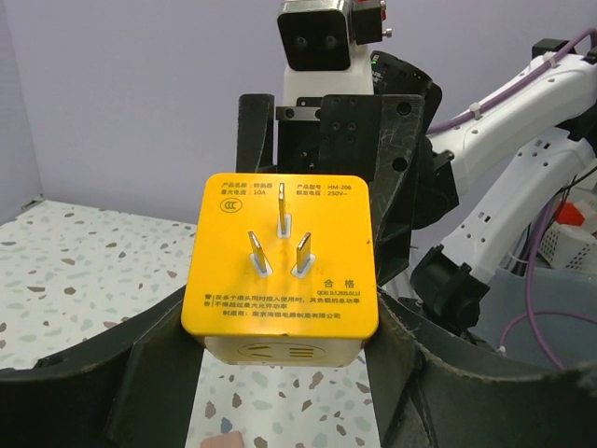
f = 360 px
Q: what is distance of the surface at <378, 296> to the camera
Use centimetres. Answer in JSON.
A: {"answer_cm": 12}
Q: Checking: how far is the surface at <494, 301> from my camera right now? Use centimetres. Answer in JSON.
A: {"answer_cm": 67}
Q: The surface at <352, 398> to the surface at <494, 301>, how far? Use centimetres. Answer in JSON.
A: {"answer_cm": 38}
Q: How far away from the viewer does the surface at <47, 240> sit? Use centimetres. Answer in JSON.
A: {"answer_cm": 63}
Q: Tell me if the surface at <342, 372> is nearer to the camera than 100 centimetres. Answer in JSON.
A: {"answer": true}
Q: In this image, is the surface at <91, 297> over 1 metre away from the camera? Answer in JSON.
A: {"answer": false}
